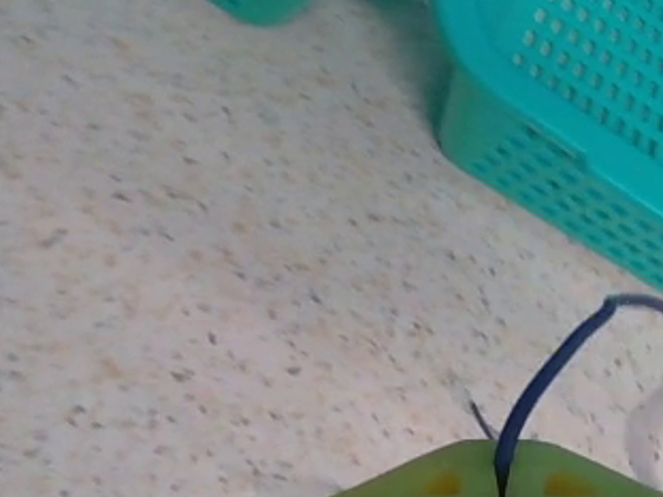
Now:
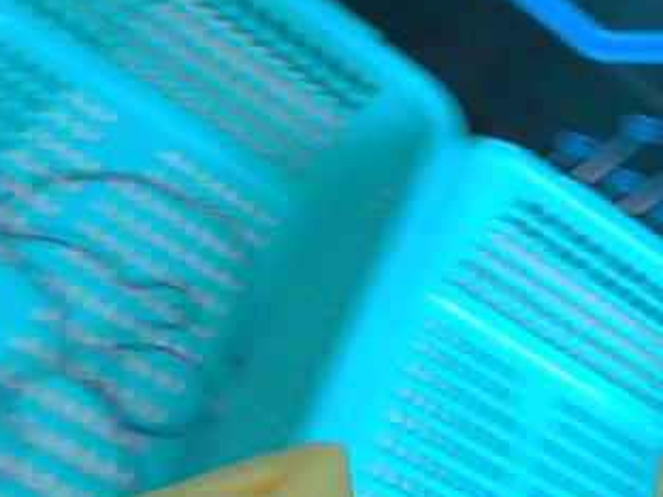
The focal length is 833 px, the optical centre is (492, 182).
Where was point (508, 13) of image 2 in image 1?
out of view
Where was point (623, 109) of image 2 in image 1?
out of view
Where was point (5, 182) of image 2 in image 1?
out of view
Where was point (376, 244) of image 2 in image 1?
out of view
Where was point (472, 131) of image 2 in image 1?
out of view
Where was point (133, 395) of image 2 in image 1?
out of view
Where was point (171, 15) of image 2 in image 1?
out of view
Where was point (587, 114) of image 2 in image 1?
out of view
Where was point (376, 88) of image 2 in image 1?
out of view
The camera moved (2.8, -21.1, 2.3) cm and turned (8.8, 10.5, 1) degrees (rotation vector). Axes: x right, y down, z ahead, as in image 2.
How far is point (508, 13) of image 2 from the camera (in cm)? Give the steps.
Same point in image 1: out of view, so can't triangulate
Estimated depth ~ 45.5 cm
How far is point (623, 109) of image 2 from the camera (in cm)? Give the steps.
Same point in image 1: out of view, so can't triangulate
Estimated depth ~ 47.8 cm
